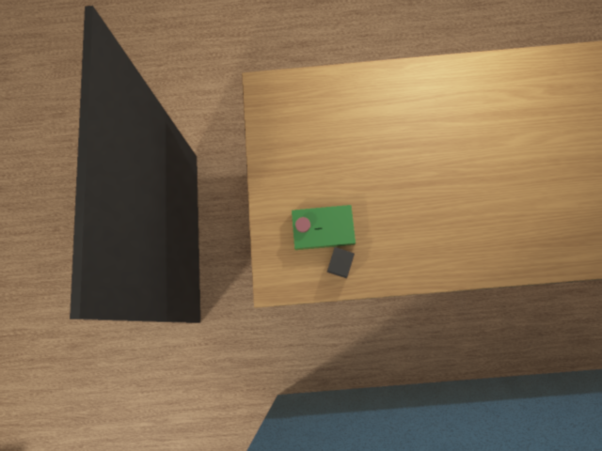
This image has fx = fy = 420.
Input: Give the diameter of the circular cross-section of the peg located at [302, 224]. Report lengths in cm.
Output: 4.0
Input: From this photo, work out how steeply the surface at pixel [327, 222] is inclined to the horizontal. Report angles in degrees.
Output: 0
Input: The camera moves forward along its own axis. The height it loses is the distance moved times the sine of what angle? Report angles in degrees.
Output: 76
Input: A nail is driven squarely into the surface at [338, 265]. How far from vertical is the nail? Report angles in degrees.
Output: 0
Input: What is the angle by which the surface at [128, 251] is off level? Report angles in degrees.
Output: 90
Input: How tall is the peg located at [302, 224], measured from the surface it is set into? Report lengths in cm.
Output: 1.4
